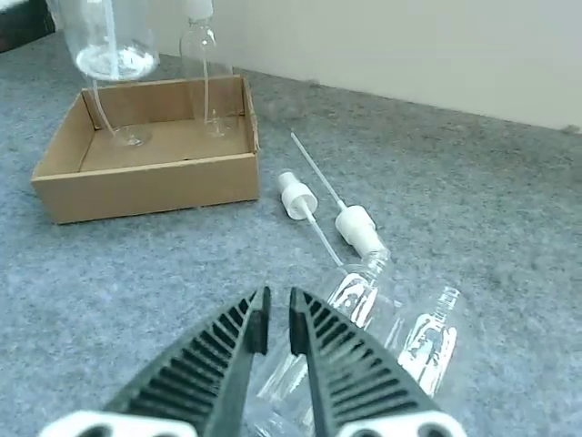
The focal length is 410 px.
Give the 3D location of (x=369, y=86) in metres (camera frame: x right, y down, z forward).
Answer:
(0.075, -0.146, 0.452)

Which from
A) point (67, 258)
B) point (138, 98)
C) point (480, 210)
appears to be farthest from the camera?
point (138, 98)

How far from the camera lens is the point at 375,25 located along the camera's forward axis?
1.347ft

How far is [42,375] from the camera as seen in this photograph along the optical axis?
0.696 ft

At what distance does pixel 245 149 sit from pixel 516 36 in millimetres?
259

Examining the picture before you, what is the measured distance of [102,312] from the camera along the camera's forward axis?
24.1 cm

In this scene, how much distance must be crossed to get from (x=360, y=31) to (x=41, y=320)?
0.375 metres

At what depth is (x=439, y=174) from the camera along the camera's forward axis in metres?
0.338

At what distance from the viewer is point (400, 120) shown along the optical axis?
40.7 centimetres

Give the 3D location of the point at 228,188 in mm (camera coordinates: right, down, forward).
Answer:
(-54, -22, 303)

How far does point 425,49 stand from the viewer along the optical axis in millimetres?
403

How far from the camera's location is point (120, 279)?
0.853 feet

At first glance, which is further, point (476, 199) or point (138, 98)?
point (138, 98)

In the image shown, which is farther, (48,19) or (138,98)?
(48,19)

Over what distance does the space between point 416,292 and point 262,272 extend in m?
0.096

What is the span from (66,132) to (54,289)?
14.6 centimetres

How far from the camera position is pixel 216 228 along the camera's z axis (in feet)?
0.964

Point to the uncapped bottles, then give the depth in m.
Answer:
(359, 292), 0.209 m
